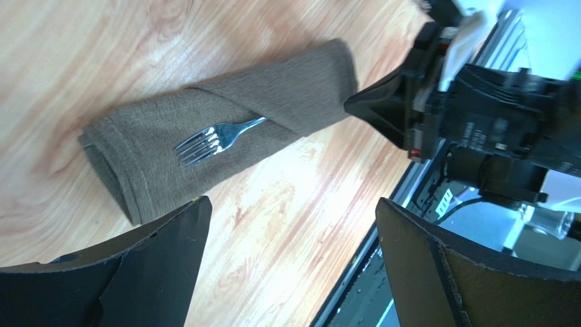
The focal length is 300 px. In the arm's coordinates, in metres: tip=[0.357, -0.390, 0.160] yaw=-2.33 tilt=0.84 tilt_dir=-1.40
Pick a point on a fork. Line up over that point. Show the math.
Fork: at (206, 143)
Going straight down, the gripper lands at: (209, 157)
Error right in the picture ≈ -0.002 m
Error up in the picture ≈ 0.012 m
Picture right, in the arm's axes = (cos(yaw), sin(yaw)) = (cos(-2.33), sin(-2.33)) = (-0.688, -0.725)
Picture up, in the arm's axes = (-sin(yaw), cos(yaw)) = (0.725, -0.688)
Move = error right × picture right + error up × picture up = -0.002 × (-0.688, -0.725) + 0.012 × (0.725, -0.688) = (0.010, -0.007) m
Target = tip + move = (0.357, -0.390) + (0.010, -0.007) = (0.367, -0.397) m
Distance to move = √(0.010² + (-0.007)²) = 0.012 m
Lined up to begin with (within 0.02 m)? 0.012 < 0.02, so yes
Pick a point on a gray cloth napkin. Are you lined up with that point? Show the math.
Gray cloth napkin: at (295, 90)
Going straight down, the gripper lands at: (209, 157)
Error right in the picture ≈ 0.082 m
Error up in the picture ≈ 0.057 m
Picture right, in the arm's axes = (cos(yaw), sin(yaw)) = (cos(-2.33), sin(-2.33)) = (-0.688, -0.725)
Picture up, in the arm's axes = (-sin(yaw), cos(yaw)) = (0.725, -0.688)
Move = error right × picture right + error up × picture up = 0.082 × (-0.688, -0.725) + 0.057 × (0.725, -0.688) = (-0.015, -0.099) m
Target = tip + move = (0.357, -0.390) + (-0.015, -0.099) = (0.342, -0.489) m
Distance to move = √((-0.015)² + (-0.099)²) = 0.100 m
Lined up (within 0.02 m)? 0.100 ≥ 0.02, so no
